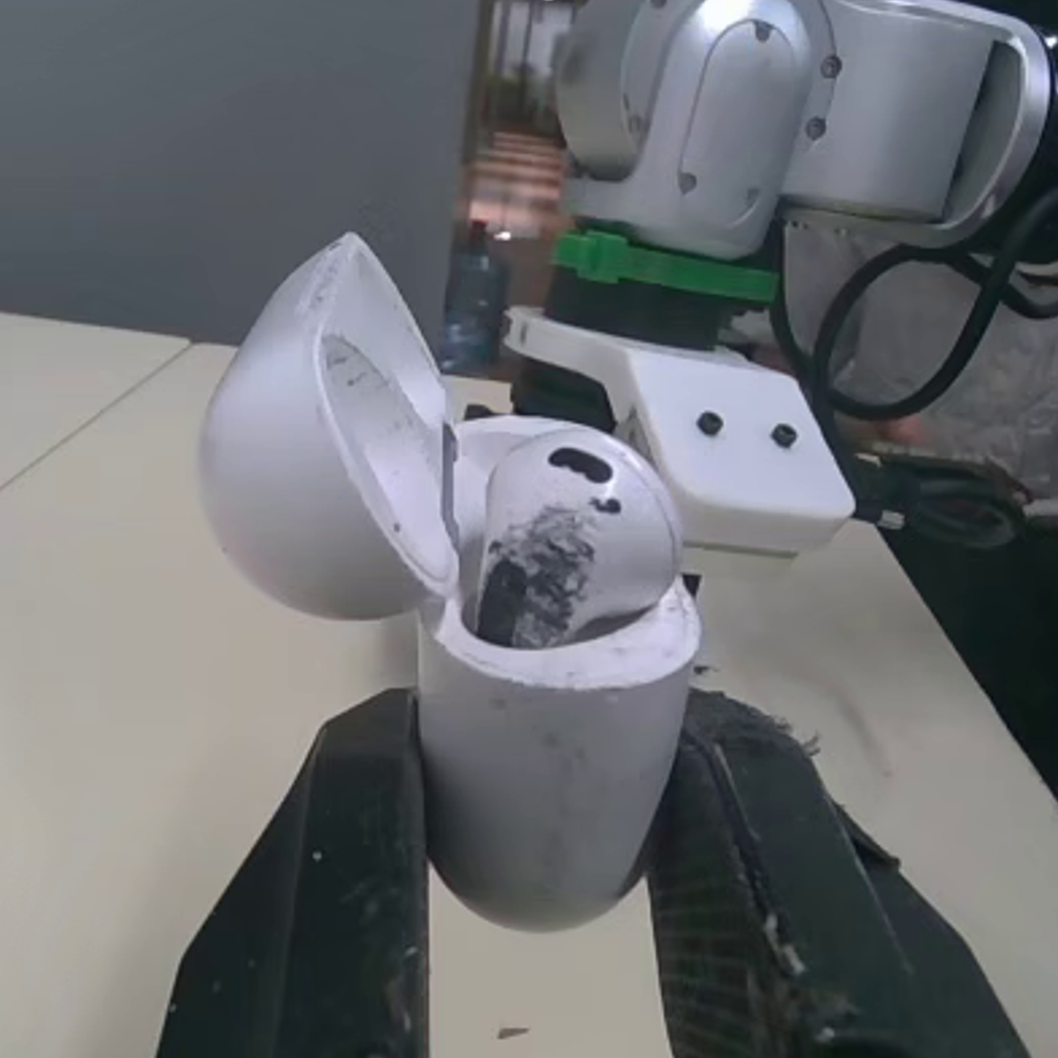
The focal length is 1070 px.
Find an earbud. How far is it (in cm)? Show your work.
Position in the image: (581, 549)
Endpoints: (574, 642), (592, 429)
Apparent size = √((592 - 574)² + (642 - 429)²) = 214 px
Real size ≈ 1.5 cm
Distance = focal length · real size / apparent size = 1070 · 1.5 / 214 = 7.5 cm
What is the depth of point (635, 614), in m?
0.07
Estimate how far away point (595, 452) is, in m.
0.07
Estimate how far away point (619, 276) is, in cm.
26.8
